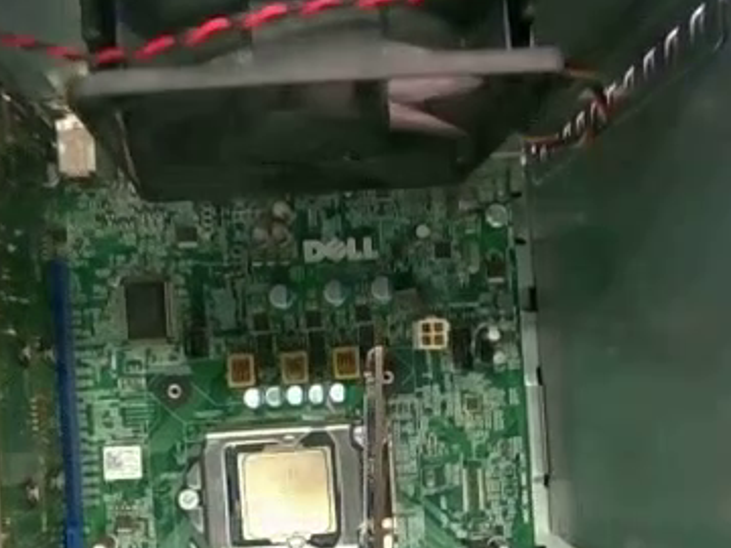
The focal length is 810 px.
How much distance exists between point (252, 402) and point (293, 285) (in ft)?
0.145

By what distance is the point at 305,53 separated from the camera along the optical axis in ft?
0.486

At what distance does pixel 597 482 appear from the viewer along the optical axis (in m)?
0.249

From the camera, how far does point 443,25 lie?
15.3cm

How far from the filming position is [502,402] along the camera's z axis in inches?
11.39

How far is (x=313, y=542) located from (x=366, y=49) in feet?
0.594

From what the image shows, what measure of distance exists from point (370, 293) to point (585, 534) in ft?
0.360

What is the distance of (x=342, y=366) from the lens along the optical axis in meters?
0.278

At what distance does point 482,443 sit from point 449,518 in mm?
29

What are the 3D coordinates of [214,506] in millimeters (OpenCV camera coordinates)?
(-52, 80, 270)

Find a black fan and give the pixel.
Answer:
[289, 94]

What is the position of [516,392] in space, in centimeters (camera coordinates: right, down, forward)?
(5.4, 4.3, 29.0)

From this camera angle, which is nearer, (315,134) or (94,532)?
(315,134)

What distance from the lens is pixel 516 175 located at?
30.2 centimetres

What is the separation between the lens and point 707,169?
18.3 cm

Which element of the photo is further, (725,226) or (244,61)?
(725,226)

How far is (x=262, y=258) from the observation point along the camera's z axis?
0.287 metres

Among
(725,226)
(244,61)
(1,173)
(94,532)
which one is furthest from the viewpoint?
(94,532)
